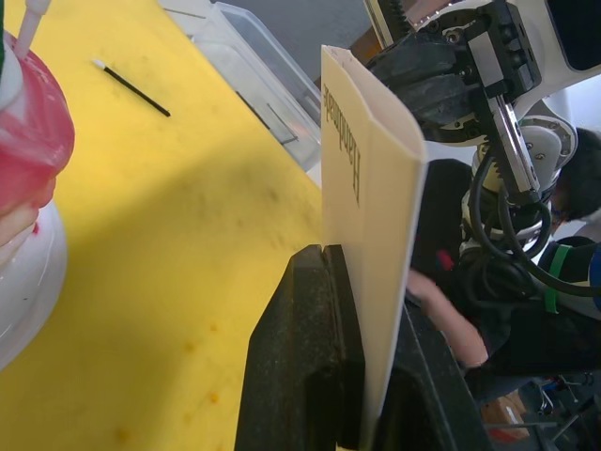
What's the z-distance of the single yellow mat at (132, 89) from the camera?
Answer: 27.3 centimetres
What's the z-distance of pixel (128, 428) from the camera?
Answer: 13.8 centimetres
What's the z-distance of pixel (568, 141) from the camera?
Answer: 18.2 centimetres
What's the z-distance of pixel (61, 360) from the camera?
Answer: 13.6 centimetres
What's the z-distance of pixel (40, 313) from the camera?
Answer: 14.0 centimetres
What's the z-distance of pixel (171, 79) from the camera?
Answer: 33.1 centimetres
